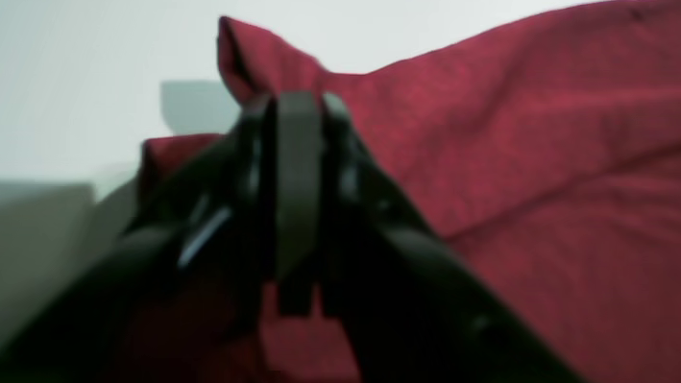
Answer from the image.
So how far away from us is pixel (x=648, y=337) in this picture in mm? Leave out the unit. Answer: 183
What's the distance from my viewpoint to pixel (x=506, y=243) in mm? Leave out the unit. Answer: 180
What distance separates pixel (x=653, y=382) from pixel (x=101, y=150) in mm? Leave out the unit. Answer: 191
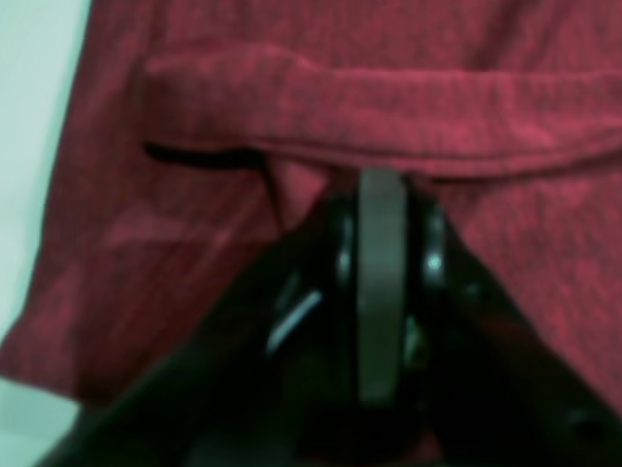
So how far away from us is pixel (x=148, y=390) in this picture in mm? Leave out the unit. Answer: 69
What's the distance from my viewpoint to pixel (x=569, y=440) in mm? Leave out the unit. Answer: 58
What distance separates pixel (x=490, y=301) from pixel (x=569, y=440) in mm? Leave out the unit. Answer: 27
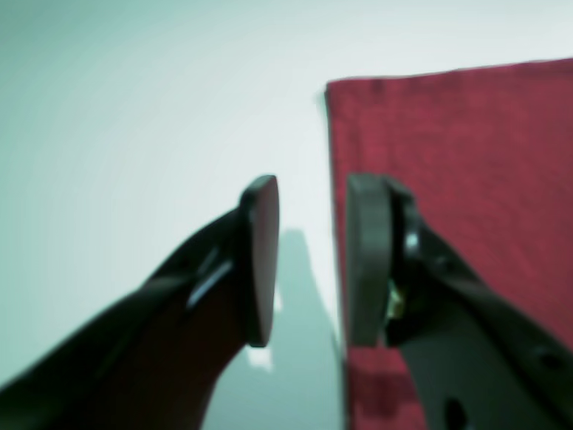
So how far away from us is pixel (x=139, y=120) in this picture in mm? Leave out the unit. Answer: 294
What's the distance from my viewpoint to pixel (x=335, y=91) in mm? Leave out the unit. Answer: 270
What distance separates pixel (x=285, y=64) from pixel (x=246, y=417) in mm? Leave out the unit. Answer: 233
